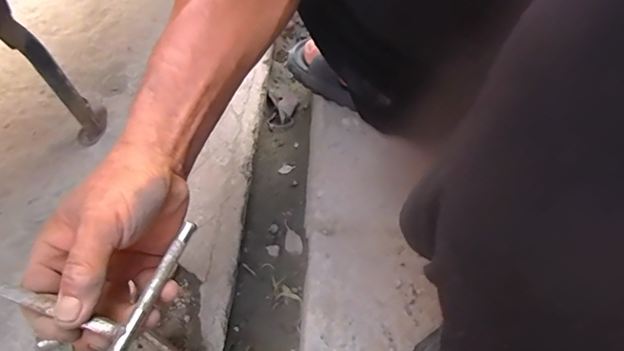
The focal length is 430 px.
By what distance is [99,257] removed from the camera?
23.1 centimetres

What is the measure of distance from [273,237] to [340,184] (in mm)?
108

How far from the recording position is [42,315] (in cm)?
23.1

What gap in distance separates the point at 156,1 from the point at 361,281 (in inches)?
23.57

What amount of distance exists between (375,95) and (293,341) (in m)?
0.302

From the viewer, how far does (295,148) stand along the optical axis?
2.158 ft

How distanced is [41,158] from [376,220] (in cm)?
43.7

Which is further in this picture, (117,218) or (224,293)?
(224,293)

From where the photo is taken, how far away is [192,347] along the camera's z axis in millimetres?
415

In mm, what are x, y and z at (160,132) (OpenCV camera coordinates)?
(-101, -28, 280)

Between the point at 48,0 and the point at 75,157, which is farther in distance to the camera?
the point at 48,0

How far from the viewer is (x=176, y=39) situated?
30.1 cm

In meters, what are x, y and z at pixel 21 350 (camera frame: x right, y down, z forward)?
(-0.286, 0.172, 0.384)

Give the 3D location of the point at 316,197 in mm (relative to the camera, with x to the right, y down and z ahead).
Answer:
(4, 28, 545)

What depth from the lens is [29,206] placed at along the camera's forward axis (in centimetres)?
48.0

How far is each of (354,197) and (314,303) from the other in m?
0.145

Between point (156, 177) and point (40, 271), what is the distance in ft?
0.299

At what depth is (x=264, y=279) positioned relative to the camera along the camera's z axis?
502 mm

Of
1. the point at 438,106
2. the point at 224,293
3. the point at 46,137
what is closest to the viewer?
the point at 224,293

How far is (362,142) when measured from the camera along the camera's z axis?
0.598 m

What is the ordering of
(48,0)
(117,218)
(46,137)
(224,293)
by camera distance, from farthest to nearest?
(48,0) → (46,137) → (224,293) → (117,218)

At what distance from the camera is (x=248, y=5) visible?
1.058ft

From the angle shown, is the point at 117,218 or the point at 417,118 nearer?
the point at 117,218
